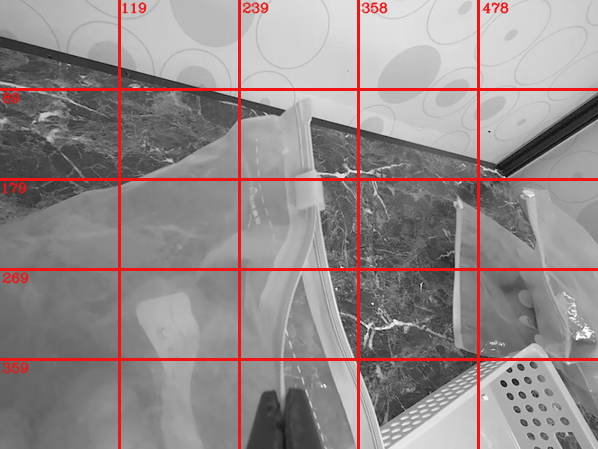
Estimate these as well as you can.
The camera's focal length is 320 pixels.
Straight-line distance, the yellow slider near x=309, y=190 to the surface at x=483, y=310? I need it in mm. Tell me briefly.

I'd say 438 mm.

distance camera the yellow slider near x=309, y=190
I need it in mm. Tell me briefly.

Depth: 122 mm.

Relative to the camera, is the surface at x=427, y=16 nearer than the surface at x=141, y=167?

no

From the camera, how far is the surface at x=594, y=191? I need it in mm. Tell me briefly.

Around 696 mm.

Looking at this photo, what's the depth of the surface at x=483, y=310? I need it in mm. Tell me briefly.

About 457 mm from the camera.

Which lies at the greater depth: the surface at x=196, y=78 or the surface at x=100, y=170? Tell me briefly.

That would be the surface at x=196, y=78.

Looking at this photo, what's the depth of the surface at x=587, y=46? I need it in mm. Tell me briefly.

Approximately 576 mm.

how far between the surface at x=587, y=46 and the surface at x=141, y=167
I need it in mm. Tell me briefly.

My estimate is 745 mm.

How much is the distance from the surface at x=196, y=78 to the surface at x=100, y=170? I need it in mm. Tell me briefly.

About 214 mm, straight-line.

